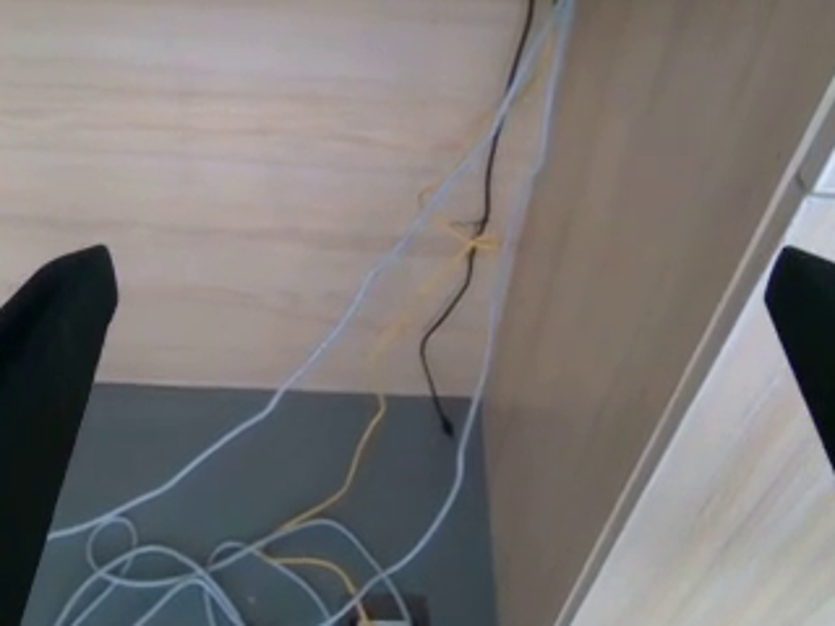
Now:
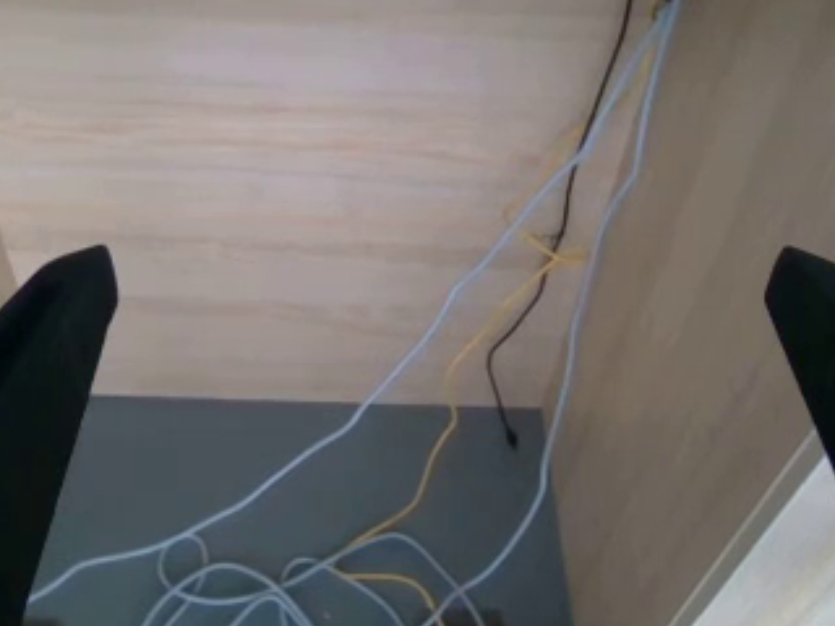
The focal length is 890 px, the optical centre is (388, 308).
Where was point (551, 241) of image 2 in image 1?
[475, 227]
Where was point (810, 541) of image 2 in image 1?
[679, 525]
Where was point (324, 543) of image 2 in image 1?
[254, 528]
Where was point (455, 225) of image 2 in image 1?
[379, 212]
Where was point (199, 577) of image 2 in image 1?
[126, 560]
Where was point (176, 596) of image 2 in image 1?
[101, 577]
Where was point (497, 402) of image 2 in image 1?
[430, 391]
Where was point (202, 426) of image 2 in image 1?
[139, 412]
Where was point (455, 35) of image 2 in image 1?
[365, 19]
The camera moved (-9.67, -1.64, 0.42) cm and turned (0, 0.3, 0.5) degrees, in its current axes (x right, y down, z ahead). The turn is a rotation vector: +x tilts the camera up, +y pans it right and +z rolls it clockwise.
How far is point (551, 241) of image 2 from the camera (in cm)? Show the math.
Match in image 1: (475, 227)
Lens distortion: small
With the camera's turn undone = (475, 227) rotated by (0, -0.3, -0.5) degrees = (470, 226)
Shift in x = 470 - 551 = -81 px
Pixels from centre = 470 - 388 = 82 px
Depth = (focal length * move right - pixels from centre * move ahead) / shift = (890 * (-9.67) - 82 * 0.42) / (-81) = (-8606.3 - 34.44) / (-81) = -8640.74 / (-81) = 106.7 cm
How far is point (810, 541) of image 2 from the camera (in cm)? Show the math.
Match in image 1: (679, 525)
Lens distortion: small
With the camera's turn undone = (679, 525) rotated by (0, -0.3, -0.5) degrees = (676, 522)
Shift in x = 676 - 810 = -134 px
Pixels from centre = 676 - 388 = 288 px
Depth = (focal length * move right - pixels from centre * move ahead) / shift = (890 * (-9.67) - 288 * 0.42) / (-134) = (-8606.3 - 120.96) / (-134) = -8727.26 / (-134) = 65.1 cm
